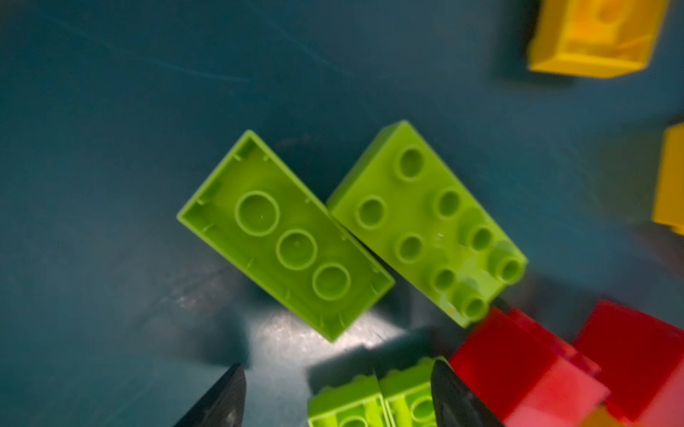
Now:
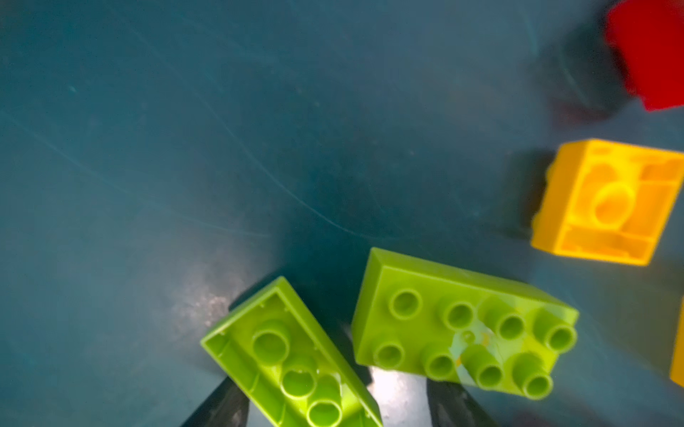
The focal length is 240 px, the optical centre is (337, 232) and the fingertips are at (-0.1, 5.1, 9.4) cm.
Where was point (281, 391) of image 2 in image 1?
[281, 263]
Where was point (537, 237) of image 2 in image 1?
[535, 58]
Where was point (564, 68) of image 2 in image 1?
out of view
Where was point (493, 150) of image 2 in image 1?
out of view
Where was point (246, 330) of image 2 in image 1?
[227, 194]
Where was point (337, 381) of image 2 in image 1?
[339, 235]
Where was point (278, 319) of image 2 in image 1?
[260, 175]
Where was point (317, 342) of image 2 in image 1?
[307, 192]
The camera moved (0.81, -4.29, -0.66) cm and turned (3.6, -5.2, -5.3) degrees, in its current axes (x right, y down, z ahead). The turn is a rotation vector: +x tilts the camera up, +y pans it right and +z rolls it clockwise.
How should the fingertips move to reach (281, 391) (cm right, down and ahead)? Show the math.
In image 1: (281, 263)
Lens distortion: small
Without the rotation = (281, 263) rotated by (-3.6, 5.2, 5.3) degrees = (300, 273)
Parallax in y = 273 - 391 = -118 px
Pixels from centre = 273 - 232 = 41 px
Depth = (focal length * move down - pixels from centre * move ahead) / parallax = (240 * (-4.29) - 41 * (-0.66)) / (-118) = (-1029.6 - (-27.06)) / (-118) = -1002.54 / (-118) = 8.5 cm
Right of the camera: about -2.0 cm
Down from the camera: about 5.2 cm
Offset = (right, down, depth) - fingertips = (-2.0, 5.2, 8.5) - (-0.1, 5.1, 9.4) = (-1.9, 0.1, -0.9) cm
Is that point where the fingertips would close? yes
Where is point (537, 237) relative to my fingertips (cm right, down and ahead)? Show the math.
In image 1: (535, 58)
Lens distortion: small
Without the rotation = (535, 58) rotated by (-3.6, 5.2, 5.3) degrees = (581, 87)
Parallax in y = 87 - 237 = -150 px
Pixels from centre = 87 - 232 = -145 px
Depth = (focal length * move down - pixels from centre * move ahead) / parallax = (240 * (-4.29) - (-145) * (-0.66)) / (-150) = (-1029.6 - 95.7) / (-150) = -1125.3 / (-150) = 7.5 cm
Right of the camera = (x - centre x) * depth / focal length = (537 - 337) * 7.5 / 240 = 6.2 cm
Down from the camera = (y - centre y) * depth / focal length = (237 - 232) * 7.5 / 240 = 0.2 cm
Offset = (right, down, depth) - fingertips = (6.2, 0.2, 7.5) - (-0.1, 5.1, 9.4) = (6.3, -4.9, -1.9) cm
Is that point where the fingertips would close? no
